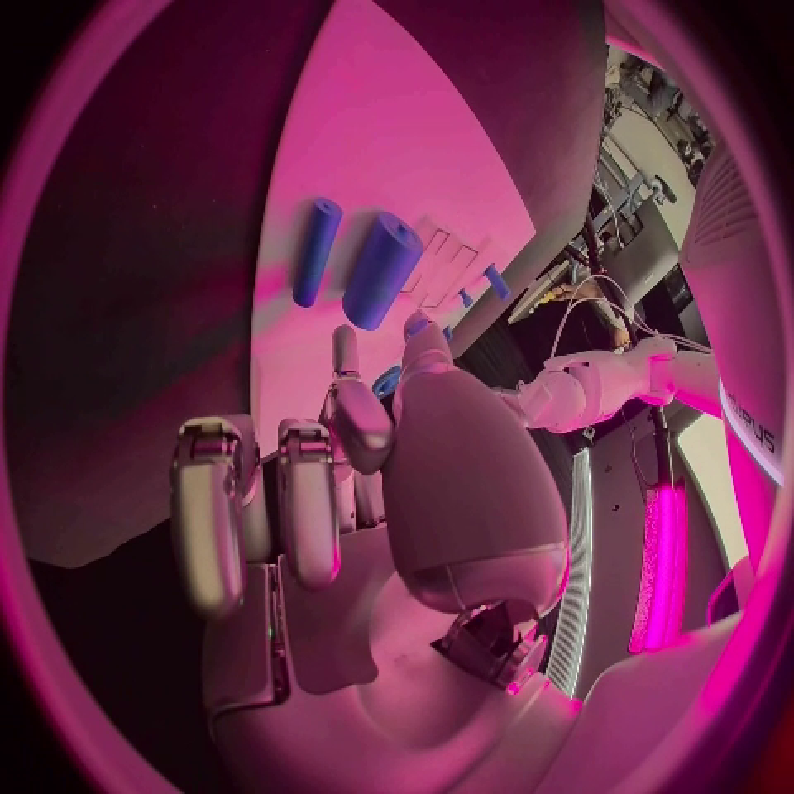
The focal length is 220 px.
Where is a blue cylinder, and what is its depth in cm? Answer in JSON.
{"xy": [392, 248], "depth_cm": 11.0}
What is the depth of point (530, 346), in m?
2.378
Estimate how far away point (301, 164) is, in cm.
7.0
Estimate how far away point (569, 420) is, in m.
0.311
